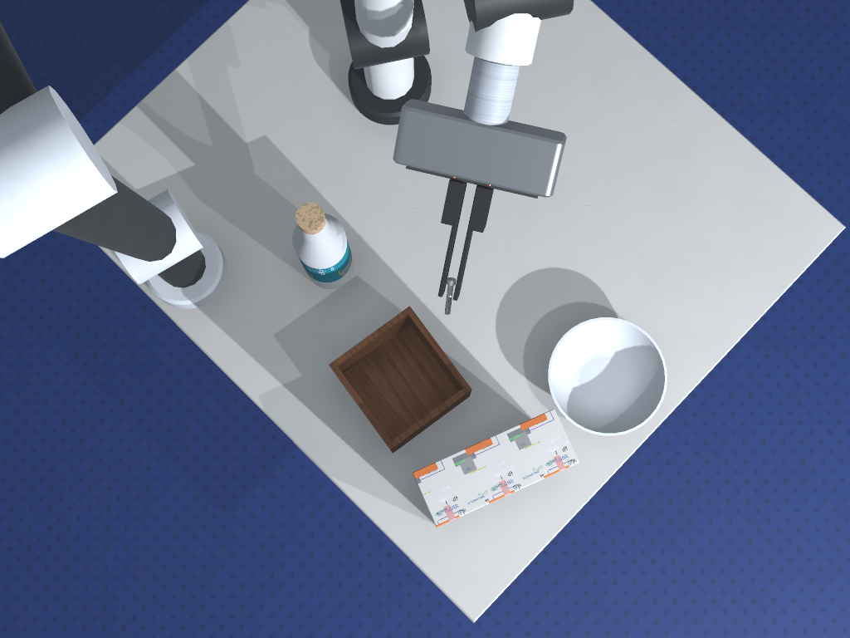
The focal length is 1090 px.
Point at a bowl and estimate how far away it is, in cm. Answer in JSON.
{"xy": [608, 376], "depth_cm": 133.2}
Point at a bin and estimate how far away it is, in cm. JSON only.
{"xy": [401, 379], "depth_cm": 133.4}
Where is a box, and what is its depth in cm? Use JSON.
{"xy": [495, 468], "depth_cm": 112.2}
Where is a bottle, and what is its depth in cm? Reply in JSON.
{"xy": [322, 247], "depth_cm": 119.2}
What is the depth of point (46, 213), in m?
0.645
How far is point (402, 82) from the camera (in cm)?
132.1
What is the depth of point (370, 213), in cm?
137.3
